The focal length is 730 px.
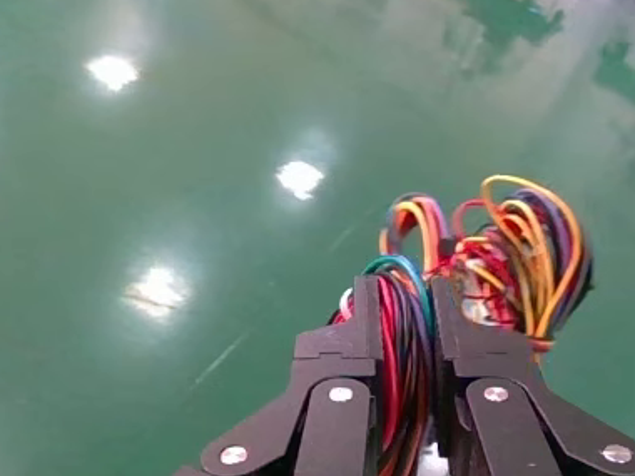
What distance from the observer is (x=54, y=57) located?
216.4cm

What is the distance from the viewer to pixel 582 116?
10.649ft

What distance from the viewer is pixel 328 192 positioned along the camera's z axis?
6.852 feet

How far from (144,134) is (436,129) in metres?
1.087

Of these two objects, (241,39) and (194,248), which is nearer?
(194,248)

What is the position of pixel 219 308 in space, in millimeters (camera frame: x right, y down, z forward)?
(-215, 158, 1625)

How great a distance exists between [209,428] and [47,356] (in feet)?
1.107

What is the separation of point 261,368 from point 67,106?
3.153 ft

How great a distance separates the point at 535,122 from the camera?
2.984 m

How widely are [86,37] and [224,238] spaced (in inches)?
35.90

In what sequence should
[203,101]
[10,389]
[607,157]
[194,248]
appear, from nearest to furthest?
[10,389], [194,248], [203,101], [607,157]

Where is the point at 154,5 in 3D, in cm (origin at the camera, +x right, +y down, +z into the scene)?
(-55.7, -79.5, 259.9)

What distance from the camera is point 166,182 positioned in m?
1.893

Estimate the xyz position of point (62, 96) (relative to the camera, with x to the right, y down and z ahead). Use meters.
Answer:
(-0.685, -0.380, 2.033)

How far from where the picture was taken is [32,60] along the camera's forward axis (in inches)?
83.15

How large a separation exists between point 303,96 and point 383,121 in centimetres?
28.8

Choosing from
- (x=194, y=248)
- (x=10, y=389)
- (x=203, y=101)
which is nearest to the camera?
(x=10, y=389)

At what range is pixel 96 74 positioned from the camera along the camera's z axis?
216.9cm

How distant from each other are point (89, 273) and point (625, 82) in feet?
10.339

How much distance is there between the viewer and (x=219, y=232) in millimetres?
1816

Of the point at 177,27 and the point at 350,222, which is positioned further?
the point at 177,27

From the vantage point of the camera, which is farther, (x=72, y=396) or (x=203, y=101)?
(x=203, y=101)

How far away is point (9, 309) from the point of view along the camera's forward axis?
1.457 m
